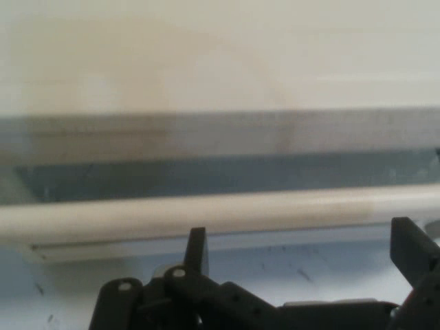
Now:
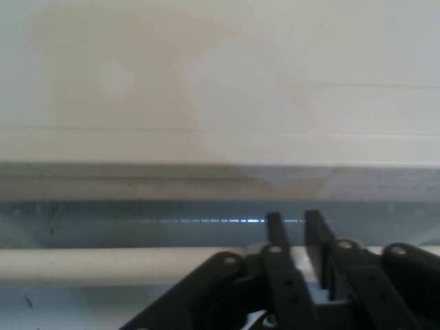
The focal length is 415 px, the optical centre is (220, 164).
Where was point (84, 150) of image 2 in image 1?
[103, 104]
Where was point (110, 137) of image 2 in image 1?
[126, 91]
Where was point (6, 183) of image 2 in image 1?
[26, 143]
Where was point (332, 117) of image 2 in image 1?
[341, 64]
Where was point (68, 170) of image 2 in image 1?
[87, 126]
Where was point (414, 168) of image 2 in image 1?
[423, 109]
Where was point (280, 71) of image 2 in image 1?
[288, 23]
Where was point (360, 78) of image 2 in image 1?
[365, 27]
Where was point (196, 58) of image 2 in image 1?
[205, 14]
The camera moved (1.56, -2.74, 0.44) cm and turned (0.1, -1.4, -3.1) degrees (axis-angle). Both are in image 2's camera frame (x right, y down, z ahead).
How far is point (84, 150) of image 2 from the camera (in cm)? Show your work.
Match in image 1: (103, 104)
Lens distortion: small
With the camera's turn undone = (103, 104) rotated by (-0.1, 1.4, 3.1) degrees = (117, 99)
Parallax in y = 99 − 150 = -51 px
Pixels from centre = 99 − 164 = -65 px
Depth = (focal length × move down − pixels from centre × move ahead) / parallax = (415 × (-2.74) − (-65) × 0.44) / (-51) = (-1137.1 − (-28.6)) / (-51) = -1108.5 / (-51) = 21.7 cm
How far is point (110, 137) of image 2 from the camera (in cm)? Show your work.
Match in image 1: (126, 91)
Lens distortion: small
With the camera's turn undone = (126, 91) rotated by (-0.1, 1.4, 3.1) degrees = (141, 87)
Parallax in y = 87 − 137 = -50 px
Pixels from centre = 87 − 164 = -77 px
Depth = (focal length × move down − pixels from centre × move ahead) / parallax = (415 × (-2.74) − (-77) × 0.44) / (-50) = (-1137.1 − (-33.88)) / (-50) = -1103.22 / (-50) = 22.1 cm
